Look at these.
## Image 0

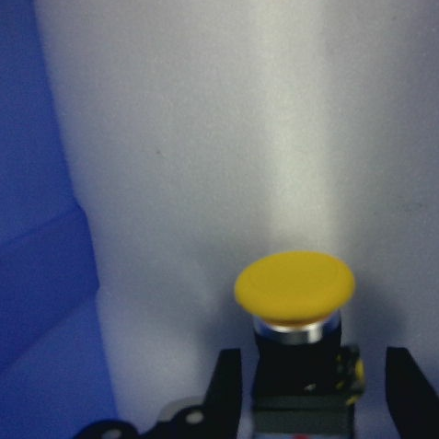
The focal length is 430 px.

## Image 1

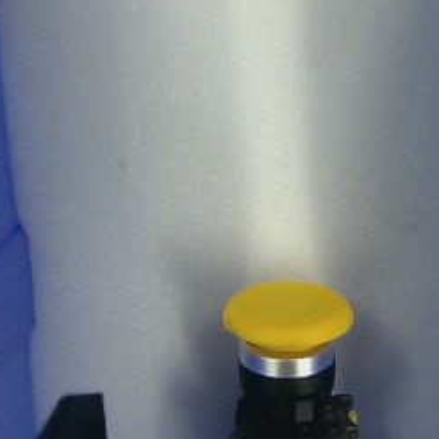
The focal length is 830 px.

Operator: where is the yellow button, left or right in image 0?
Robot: right
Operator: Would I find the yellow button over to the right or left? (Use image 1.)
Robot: right
